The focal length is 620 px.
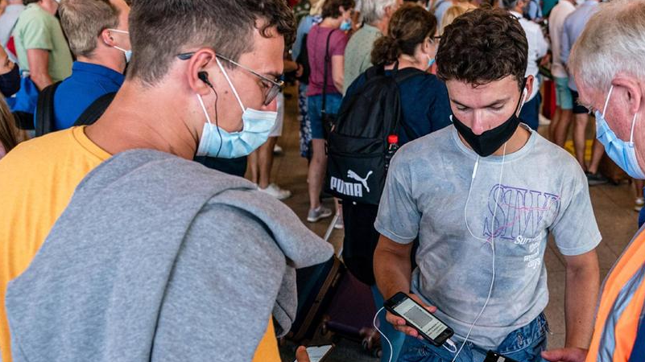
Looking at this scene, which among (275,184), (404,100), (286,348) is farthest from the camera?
(275,184)

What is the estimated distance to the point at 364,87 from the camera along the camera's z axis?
2.96 m

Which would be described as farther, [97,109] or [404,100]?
[404,100]

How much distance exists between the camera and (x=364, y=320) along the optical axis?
333cm

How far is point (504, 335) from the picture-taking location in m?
1.81

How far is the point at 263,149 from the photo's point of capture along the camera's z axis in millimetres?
5430

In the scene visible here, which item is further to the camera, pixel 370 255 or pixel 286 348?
pixel 286 348

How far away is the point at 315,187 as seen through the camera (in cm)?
512

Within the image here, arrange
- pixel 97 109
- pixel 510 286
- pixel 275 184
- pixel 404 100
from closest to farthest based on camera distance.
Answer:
pixel 510 286 → pixel 97 109 → pixel 404 100 → pixel 275 184

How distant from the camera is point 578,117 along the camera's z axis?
555 cm

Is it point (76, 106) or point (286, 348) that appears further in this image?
point (286, 348)

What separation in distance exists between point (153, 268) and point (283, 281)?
0.25 metres

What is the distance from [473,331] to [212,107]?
1.09 m

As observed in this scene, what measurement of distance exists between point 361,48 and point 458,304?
3.04m

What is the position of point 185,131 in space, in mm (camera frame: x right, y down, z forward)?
(-244, -90, 1140)

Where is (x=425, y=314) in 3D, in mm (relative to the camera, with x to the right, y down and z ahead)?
(282, 362, 1687)

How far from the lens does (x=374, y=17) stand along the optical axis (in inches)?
184

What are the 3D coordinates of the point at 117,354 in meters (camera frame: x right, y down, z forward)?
(-0.26, 0.22, 0.85)

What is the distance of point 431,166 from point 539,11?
22.0 feet

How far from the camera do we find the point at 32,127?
425 cm

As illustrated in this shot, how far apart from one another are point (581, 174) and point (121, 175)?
138 cm

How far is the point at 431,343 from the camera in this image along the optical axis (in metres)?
1.66

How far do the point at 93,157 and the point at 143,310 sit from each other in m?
0.34
